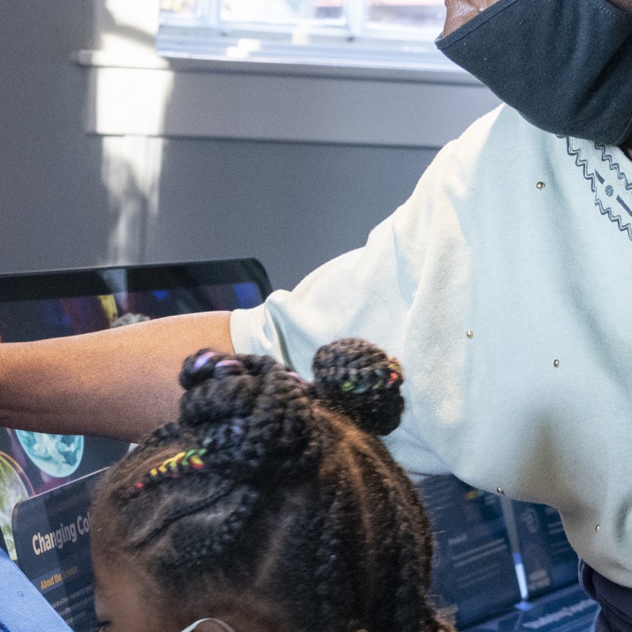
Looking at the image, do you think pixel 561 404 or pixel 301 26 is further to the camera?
pixel 301 26

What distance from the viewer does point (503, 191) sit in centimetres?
126

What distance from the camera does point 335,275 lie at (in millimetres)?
1345

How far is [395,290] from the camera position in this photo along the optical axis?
1301 mm

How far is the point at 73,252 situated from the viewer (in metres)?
2.64

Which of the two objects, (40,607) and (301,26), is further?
(301,26)

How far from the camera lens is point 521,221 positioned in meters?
1.23

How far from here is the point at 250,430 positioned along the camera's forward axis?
83 centimetres

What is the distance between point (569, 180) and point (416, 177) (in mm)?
1647

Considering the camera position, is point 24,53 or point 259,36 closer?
point 24,53

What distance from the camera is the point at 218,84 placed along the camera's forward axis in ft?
8.83

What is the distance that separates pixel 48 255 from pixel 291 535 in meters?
1.86

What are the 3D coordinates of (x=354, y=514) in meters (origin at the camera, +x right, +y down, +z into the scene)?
(0.02, 0.13, 0.86)

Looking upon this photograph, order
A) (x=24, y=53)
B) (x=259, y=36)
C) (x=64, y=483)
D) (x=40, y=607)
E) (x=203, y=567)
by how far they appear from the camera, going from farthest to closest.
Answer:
(x=259, y=36) → (x=24, y=53) → (x=64, y=483) → (x=40, y=607) → (x=203, y=567)

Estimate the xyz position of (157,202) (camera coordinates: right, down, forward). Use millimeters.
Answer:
(-307, -218, 2705)

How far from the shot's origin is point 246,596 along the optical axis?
854 mm

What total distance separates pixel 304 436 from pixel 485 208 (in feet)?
1.57

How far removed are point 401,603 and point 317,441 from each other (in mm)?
123

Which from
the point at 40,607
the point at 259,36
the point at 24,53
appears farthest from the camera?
the point at 259,36

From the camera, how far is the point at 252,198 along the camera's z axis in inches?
109

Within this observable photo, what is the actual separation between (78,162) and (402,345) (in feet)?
4.84

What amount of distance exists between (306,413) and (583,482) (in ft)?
1.33

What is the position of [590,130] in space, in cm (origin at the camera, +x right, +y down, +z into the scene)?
(23, -16, 119)
